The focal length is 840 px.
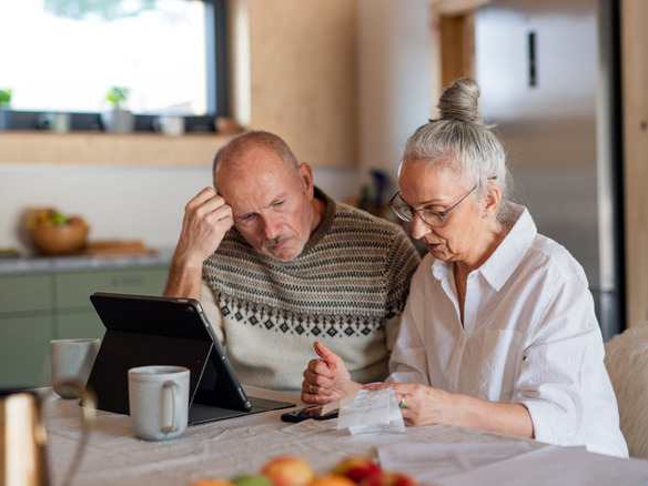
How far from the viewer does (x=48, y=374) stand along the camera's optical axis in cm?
180

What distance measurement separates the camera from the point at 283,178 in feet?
6.74

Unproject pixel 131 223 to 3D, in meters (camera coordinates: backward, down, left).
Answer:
(-4.43, -0.10, 1.01)

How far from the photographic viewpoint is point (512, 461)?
113cm

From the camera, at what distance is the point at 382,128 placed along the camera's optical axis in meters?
4.91

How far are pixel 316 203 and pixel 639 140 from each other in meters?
1.75

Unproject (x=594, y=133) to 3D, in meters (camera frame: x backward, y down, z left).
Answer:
(-3.47, -0.45, -1.11)

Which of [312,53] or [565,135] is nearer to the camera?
[565,135]

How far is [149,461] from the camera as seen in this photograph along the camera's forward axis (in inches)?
47.1

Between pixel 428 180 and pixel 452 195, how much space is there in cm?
6

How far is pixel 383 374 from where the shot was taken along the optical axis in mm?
2125

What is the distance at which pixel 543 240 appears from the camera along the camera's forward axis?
1.70 m

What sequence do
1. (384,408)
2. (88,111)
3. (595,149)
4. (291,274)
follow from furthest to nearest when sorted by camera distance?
(88,111)
(595,149)
(291,274)
(384,408)

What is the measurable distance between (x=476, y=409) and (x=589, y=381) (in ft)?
0.80

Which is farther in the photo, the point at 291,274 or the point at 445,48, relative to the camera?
the point at 445,48

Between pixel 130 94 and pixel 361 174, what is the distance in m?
1.44

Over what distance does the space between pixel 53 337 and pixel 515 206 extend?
2.52 meters

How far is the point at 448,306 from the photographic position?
1.81 m

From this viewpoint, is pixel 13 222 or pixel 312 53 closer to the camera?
pixel 13 222

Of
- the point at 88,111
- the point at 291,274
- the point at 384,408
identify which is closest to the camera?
the point at 384,408

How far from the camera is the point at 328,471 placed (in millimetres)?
1121

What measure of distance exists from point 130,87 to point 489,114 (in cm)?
195

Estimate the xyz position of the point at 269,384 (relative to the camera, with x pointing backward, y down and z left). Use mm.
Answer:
(-2096, 351, 136)
